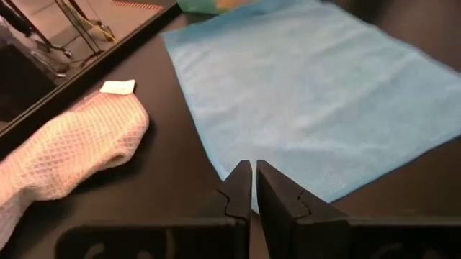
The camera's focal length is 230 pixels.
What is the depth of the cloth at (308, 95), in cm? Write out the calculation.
Actual size ≈ 30.2 cm
Edge pixels: (199, 135), (422, 54)
Size in pixels = sqrt((422 - 199)^2 + (135 - 54)^2) = 237 px
Distance from the camera = focal length * actual size / size in pixels = 230 * 30.2 / 237 = 29.3 cm
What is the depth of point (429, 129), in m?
0.23
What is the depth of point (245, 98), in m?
0.32
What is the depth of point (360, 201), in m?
0.20
